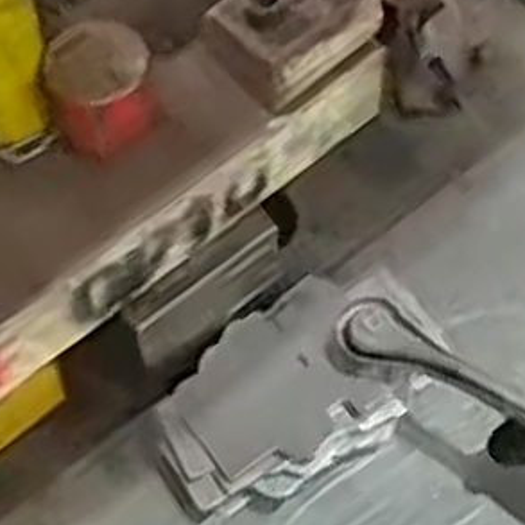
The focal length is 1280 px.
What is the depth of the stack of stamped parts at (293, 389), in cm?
56.3
